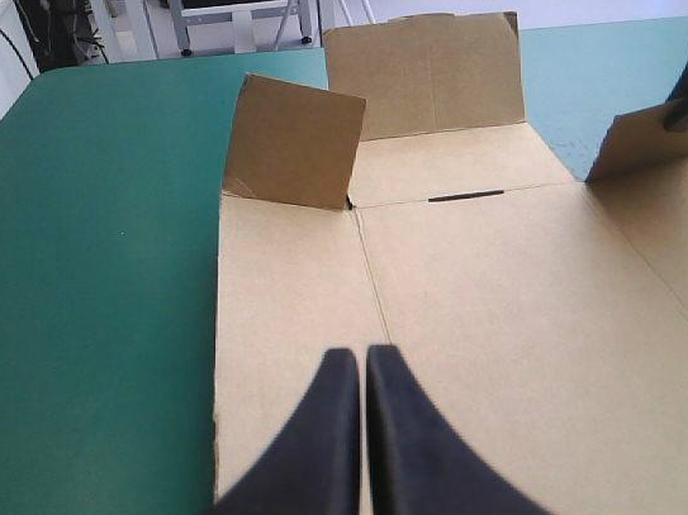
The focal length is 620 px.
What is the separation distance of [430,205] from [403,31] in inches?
6.28

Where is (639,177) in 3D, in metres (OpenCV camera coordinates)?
(0.227, -0.062, 0.479)

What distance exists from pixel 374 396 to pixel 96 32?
240.6 cm

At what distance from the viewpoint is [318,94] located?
1.378 feet

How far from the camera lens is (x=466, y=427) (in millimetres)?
319

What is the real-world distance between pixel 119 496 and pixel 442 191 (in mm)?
301

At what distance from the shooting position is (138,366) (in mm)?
364

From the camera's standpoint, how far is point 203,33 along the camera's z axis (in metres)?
2.740

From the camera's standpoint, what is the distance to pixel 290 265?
1.369 feet

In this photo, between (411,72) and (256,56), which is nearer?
(411,72)

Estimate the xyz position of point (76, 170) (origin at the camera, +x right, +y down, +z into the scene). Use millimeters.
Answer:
(-226, -75, 536)

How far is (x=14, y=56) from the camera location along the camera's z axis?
62.74 inches

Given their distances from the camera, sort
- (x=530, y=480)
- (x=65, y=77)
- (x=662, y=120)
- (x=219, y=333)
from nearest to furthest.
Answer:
(x=530, y=480)
(x=219, y=333)
(x=662, y=120)
(x=65, y=77)

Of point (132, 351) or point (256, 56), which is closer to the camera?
point (132, 351)

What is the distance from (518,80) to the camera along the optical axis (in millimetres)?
542

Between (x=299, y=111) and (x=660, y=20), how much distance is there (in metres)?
0.534

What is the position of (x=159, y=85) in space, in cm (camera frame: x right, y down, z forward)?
(-19.6, -18.3, 66.3)

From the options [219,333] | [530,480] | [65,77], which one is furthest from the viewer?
[65,77]

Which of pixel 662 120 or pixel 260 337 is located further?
pixel 662 120

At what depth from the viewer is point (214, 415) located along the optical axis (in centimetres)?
32.2

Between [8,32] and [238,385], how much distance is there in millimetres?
1604

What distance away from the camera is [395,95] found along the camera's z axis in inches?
20.82

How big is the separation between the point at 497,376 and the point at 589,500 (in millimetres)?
76
